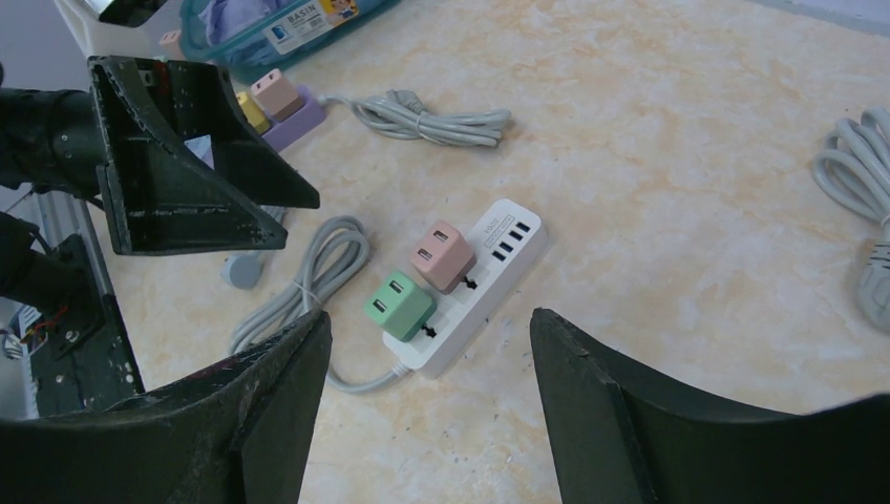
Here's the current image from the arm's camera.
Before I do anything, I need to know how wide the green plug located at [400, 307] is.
4.4 centimetres
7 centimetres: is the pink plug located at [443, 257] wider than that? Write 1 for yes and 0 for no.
0
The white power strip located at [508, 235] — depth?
37.0 centimetres
